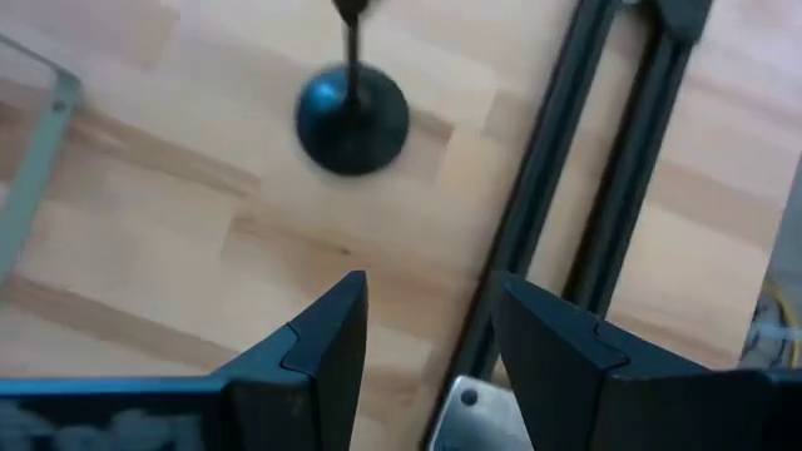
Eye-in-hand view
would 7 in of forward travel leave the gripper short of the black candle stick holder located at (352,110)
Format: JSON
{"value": false}

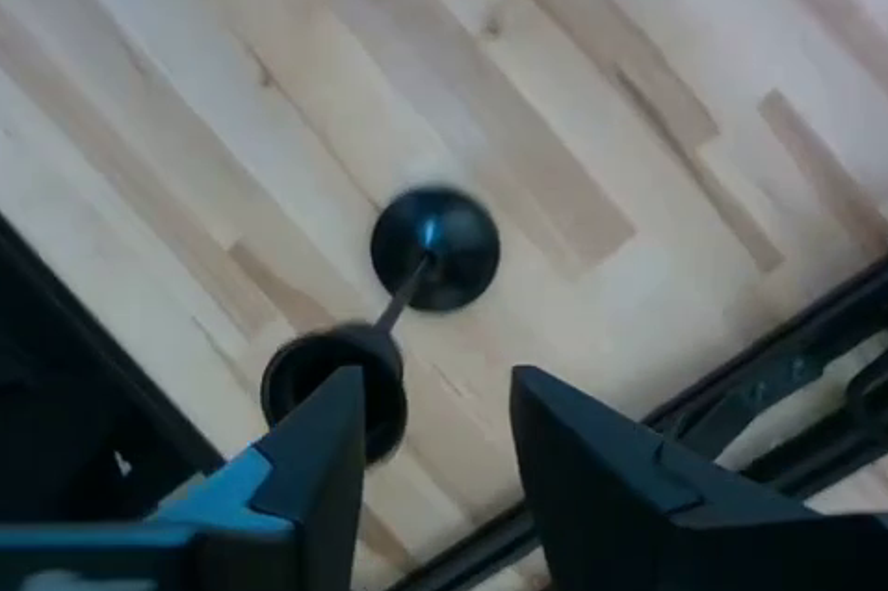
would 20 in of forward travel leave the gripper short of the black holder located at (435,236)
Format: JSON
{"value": false}

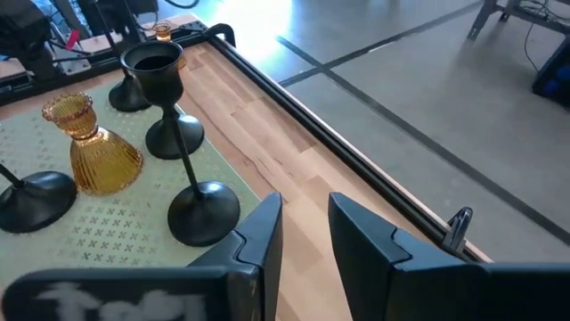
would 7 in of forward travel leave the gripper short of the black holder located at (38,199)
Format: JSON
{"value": false}

